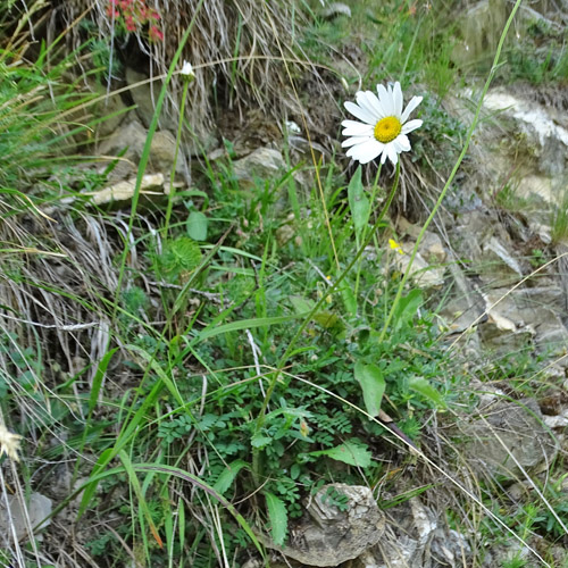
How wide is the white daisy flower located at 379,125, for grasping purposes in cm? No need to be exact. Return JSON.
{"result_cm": 5}
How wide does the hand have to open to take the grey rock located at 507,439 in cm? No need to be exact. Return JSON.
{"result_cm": 7}
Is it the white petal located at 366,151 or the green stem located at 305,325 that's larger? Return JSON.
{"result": "green stem"}
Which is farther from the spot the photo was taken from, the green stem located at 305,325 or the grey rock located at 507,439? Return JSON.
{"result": "grey rock"}
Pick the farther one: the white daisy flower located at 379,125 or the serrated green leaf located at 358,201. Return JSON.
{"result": "serrated green leaf"}
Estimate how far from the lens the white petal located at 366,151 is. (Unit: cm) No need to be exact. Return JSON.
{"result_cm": 50}
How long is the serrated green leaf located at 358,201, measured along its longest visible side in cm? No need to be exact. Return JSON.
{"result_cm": 5}
